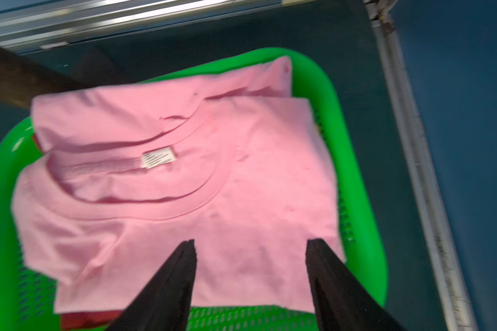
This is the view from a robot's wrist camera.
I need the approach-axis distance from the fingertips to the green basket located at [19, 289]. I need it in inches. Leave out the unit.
2.5
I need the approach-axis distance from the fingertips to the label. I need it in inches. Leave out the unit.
4.7
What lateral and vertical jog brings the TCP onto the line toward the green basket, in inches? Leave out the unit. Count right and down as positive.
[-9.4, +5.4]
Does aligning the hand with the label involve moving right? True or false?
false
